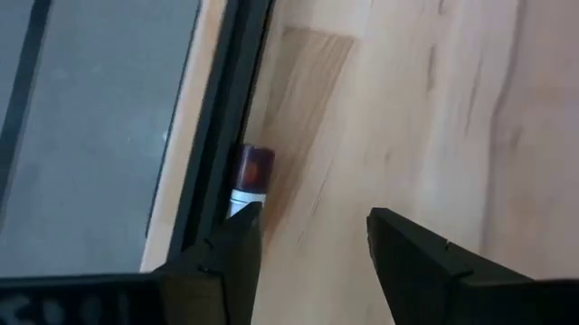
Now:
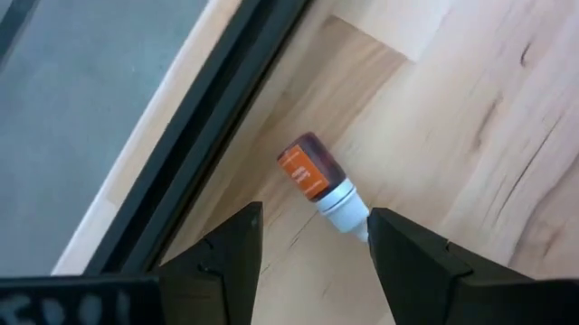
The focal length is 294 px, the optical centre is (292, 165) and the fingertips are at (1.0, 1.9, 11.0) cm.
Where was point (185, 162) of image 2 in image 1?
[214, 167]
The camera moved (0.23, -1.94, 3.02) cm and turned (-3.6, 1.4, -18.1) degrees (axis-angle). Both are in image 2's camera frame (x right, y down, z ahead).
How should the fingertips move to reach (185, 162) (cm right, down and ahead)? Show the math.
In image 1: (214, 167)
Lens distortion: small
Without the rotation = (214, 167) rotated by (3.6, -1.4, 18.1) degrees = (212, 123)
Shift in y = 123 - 162 = -39 px
Pixels from centre = 123 - 165 = -42 px
Depth = (focal length × move down - pixels from centre × move ahead) / shift = (294 × (-1.94) - (-42) × 3.02) / (-39) = (-570.36 - (-126.84)) / (-39) = -443.52 / (-39) = 11.4 cm
Right of the camera = (x - centre x) × depth / focal length = (185 - 292) × 11.4 / 294 = -4.1 cm
Down from the camera = (y - centre y) × depth / focal length = (162 - 165) × 11.4 / 294 = -0.1 cm
From the fingertips = (right, down, depth) - fingertips = (-4.1, -0.1, 11.4) - (1.0, 1.9, 11.0) = (-5.1, -2.0, 0.4) cm
Between the fingers? no
